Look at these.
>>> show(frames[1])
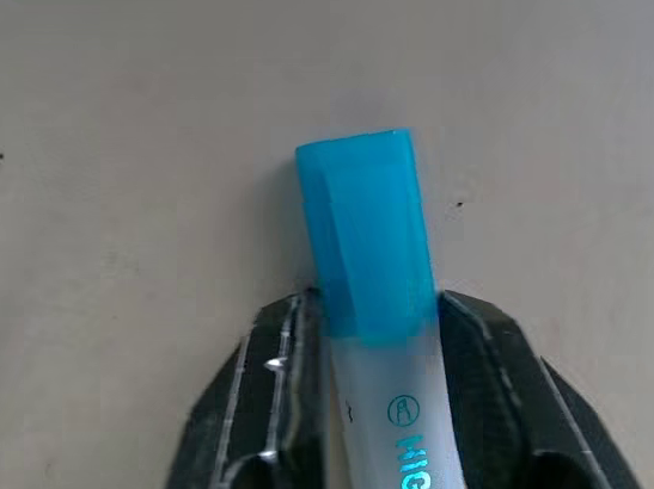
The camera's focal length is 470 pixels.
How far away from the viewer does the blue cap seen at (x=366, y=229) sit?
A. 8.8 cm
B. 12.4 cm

A

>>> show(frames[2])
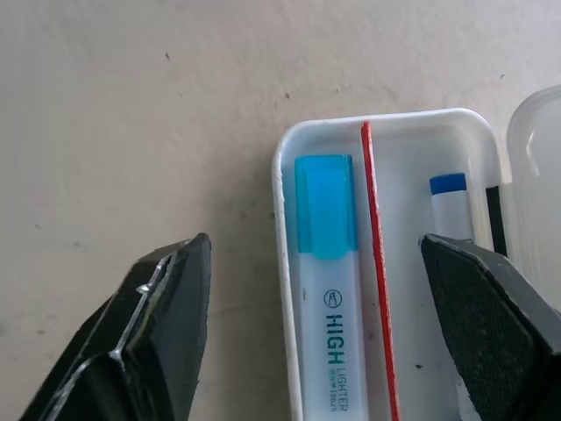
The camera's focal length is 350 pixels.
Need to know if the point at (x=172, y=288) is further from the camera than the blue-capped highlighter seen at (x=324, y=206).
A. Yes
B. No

B

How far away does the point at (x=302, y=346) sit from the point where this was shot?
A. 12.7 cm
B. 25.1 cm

A

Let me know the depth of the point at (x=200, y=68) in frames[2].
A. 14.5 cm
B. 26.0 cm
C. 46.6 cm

A

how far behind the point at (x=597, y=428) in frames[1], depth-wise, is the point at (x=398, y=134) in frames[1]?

2.6 cm

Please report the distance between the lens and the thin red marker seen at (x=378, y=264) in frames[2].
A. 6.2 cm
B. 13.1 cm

B

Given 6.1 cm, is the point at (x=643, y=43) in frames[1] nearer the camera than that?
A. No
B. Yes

A

